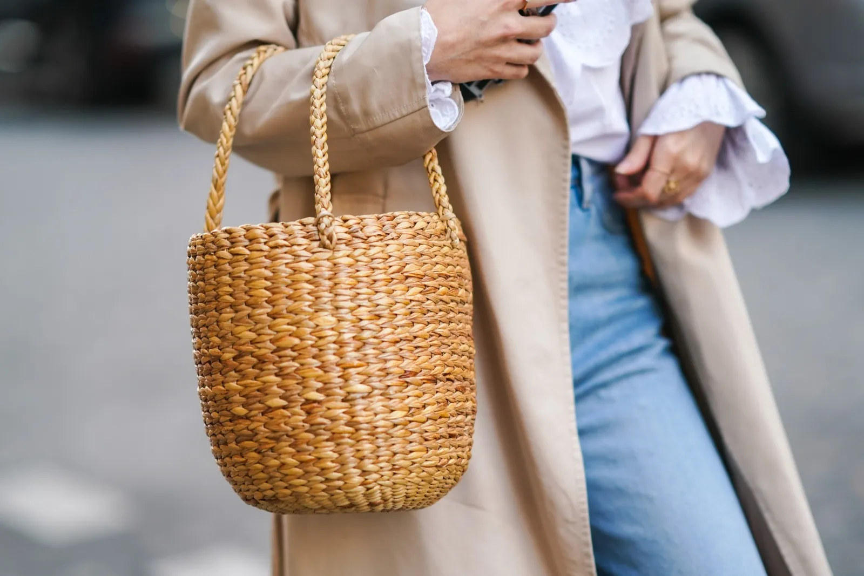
Looking at this picture, how long is the woven straw tote bag? Answer in a sentence.

It's 41 centimetres long.

Determine the physical width of the woven straw tote bag. Tell me briefly.

Roughly 24 centimetres.

Where along the depth axis is the woven straw tote bag, counting from the camera? Tell me briefly.

Estimated at 121 centimetres.

